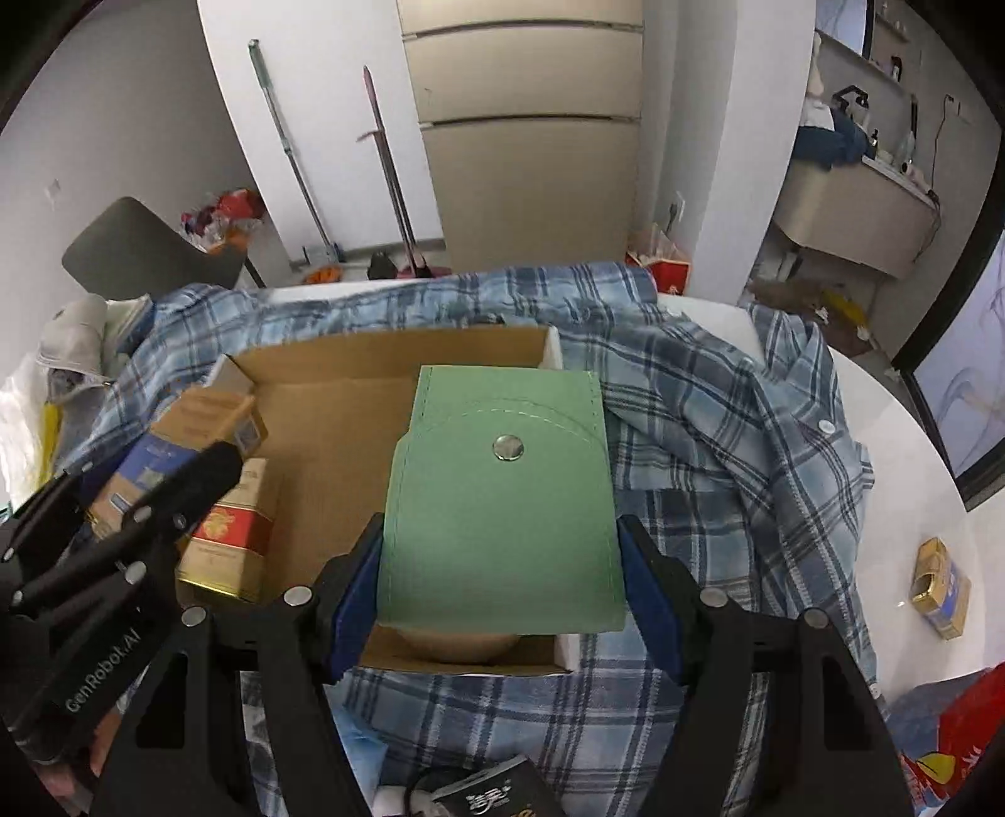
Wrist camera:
- I'm trying to figure out the layout here. Is the green pouch on the left or the right of the cardboard box near (336, 398) in the photo?
= right
- I need to know whether the green pouch is narrow enough for fingers that open to 0.2 m. Is it?
= Yes
- If the robot picked up the cardboard box near (336, 398) and carried it over to the green pouch, would it move up or down in the image?
= down
- Is the green pouch a place that the cardboard box near (336, 398) reaches by moving closer to the camera or farther from the camera?
= closer
